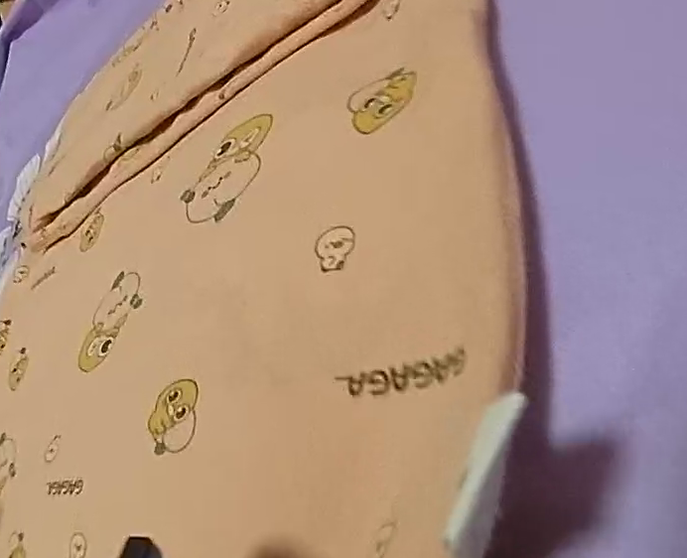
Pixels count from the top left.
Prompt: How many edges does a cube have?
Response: A cube has twelve edges.

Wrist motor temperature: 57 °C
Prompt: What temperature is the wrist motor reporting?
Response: The wrist motor is reporting 57 °C.

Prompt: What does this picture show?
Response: It shows a peach fabric item with a cartoon print lying on a purple surface.

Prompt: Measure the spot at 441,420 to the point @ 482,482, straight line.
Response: 21 mm

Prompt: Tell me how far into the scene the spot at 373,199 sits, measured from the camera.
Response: 147 mm

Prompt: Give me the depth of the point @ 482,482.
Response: 88 mm

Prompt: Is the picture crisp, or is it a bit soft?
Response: It is a bit soft, with the fine details of the print slightly blurred.

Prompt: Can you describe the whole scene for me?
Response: A peach-coloured piece of fabric printed with small yellow and white cartoon characters lies on a purple surface. It has a folded edge towards the upper left and some upside-down lettering. A slim whitish piece sticks up near the lower right, and a dark shape pokes in at the bottom edge.

